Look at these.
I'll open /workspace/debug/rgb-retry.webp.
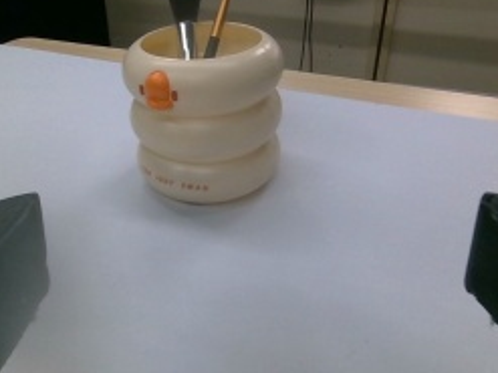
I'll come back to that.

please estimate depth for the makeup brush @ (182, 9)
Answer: Along the camera's viewing axis, the makeup brush @ (182, 9) is 0.294 metres out.
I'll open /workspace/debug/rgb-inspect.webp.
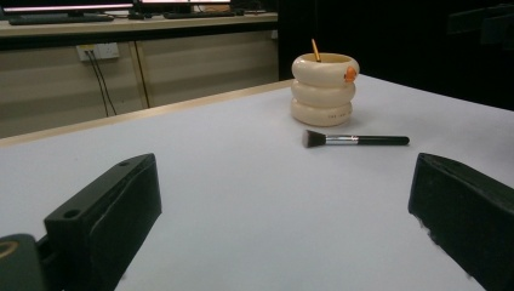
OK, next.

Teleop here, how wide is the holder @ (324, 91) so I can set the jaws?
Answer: The true width of the holder @ (324, 91) is 0.097 metres.
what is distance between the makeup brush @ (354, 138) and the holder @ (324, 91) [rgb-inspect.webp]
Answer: The distance of the makeup brush @ (354, 138) from the holder @ (324, 91) is about 0.082 metres.
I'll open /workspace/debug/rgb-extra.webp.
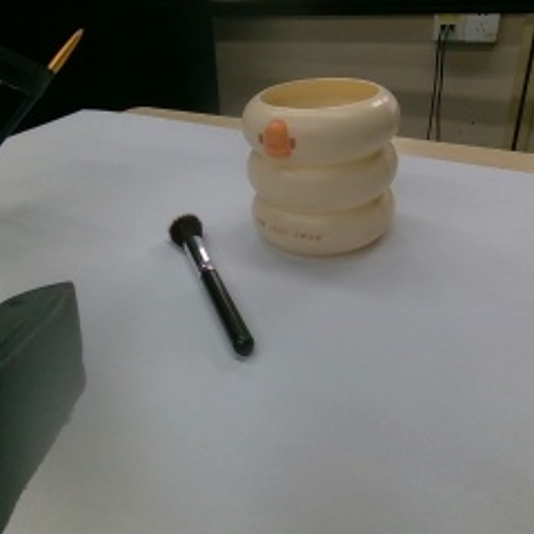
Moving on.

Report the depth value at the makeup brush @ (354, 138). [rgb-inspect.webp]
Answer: From the lens, the makeup brush @ (354, 138) is about 0.366 metres away.
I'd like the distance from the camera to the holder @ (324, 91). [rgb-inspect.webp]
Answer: The holder @ (324, 91) appears at a camera distance of 0.388 metres.
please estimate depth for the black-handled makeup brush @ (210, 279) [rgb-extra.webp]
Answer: Relative to the camera, the black-handled makeup brush @ (210, 279) sits at a depth of 0.301 metres.
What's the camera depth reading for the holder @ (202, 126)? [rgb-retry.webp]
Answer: The estimated depth of the holder @ (202, 126) from the camera is 0.259 metres.
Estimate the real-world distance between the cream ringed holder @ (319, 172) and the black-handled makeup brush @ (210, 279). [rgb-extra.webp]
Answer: The straight-line distance between the cream ringed holder @ (319, 172) and the black-handled makeup brush @ (210, 279) is 0.094 metres.
